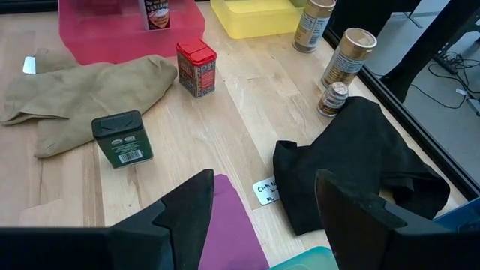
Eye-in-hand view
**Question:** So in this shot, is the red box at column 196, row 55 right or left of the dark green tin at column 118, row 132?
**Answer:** right

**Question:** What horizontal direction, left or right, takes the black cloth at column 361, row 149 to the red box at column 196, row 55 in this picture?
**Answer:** left

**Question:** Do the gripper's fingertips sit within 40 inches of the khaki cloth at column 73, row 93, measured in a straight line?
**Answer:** yes

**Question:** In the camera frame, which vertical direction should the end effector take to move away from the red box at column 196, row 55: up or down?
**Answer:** down

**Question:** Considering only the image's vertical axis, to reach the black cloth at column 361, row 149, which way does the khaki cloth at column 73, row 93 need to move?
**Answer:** down

